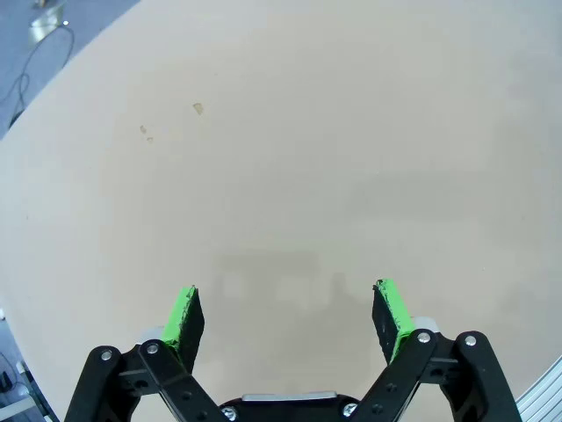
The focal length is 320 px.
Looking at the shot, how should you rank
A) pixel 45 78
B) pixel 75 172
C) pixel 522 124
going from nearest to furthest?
pixel 522 124, pixel 75 172, pixel 45 78

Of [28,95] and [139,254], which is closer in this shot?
[139,254]

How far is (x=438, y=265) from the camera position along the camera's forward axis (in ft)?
0.764

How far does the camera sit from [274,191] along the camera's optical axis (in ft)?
0.849

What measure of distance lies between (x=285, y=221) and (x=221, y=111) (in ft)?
0.379

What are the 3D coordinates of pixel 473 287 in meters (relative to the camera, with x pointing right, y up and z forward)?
(0.159, -0.060, 0.226)

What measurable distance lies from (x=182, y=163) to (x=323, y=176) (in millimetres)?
125

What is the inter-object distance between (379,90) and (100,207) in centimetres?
28.4

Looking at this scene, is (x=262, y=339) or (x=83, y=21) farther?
(x=83, y=21)

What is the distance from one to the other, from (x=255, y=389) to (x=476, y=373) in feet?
0.698

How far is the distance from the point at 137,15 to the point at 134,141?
172mm

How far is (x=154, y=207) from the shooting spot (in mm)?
273

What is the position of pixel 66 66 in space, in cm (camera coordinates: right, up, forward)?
(-27.6, 19.2, 31.4)

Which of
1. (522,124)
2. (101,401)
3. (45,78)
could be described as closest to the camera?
(101,401)

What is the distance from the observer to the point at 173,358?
0.089m

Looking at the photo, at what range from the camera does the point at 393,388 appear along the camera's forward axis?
0.073 m

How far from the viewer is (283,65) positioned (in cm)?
27.0

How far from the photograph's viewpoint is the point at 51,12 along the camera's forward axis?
158.4 centimetres

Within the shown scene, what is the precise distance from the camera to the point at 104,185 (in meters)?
0.285

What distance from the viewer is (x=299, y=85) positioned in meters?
0.265

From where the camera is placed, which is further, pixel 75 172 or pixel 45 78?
pixel 45 78

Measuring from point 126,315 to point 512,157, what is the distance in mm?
383

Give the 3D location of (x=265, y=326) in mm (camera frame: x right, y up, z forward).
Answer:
(-12, -90, 249)
